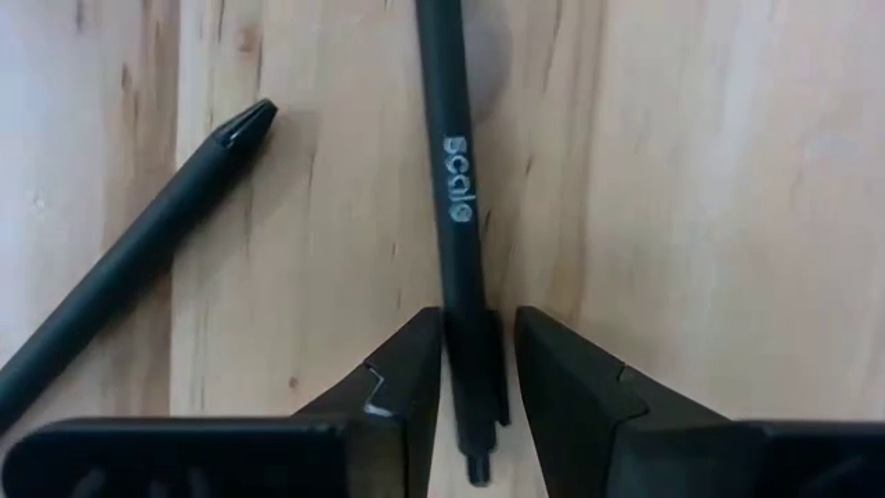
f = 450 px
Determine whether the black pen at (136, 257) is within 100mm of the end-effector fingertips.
Yes.
